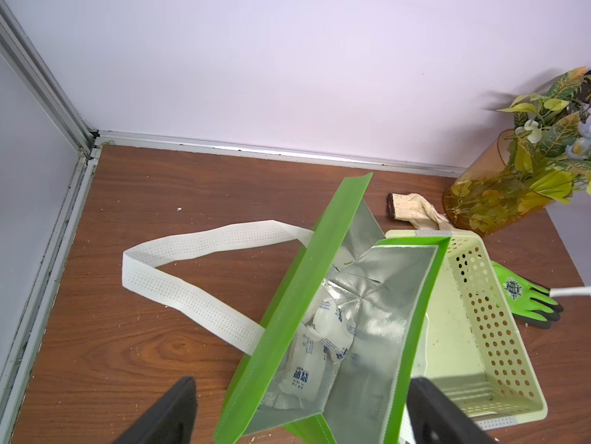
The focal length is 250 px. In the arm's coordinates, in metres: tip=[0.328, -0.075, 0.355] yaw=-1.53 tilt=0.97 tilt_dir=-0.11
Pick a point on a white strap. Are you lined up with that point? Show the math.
White strap: pixel (147, 281)
Where the gripper would land if lowered straight down: (254, 380)
Error right in the picture: about -0.105 m
Error up in the picture: about 0.069 m
Picture right, in the arm's axes = (cos(yaw), sin(yaw)) = (cos(-1.53), sin(-1.53)) = (0.041, -0.999)
Picture up, in the arm's axes = (-sin(yaw), cos(yaw)) = (0.999, 0.041)
Move = error right * picture right + error up * picture up = -0.105 * (0.041, -0.999) + 0.069 * (0.999, 0.041) = (0.065, 0.108) m
New position = tip + move = (0.328, -0.075) + (0.065, 0.108) = (0.393, 0.033) m
Length of the move = sqrt(0.065^2 + 0.108^2) = 0.126 m
Lined up (within 0.02 m)? 0.126 >= 0.02, so no
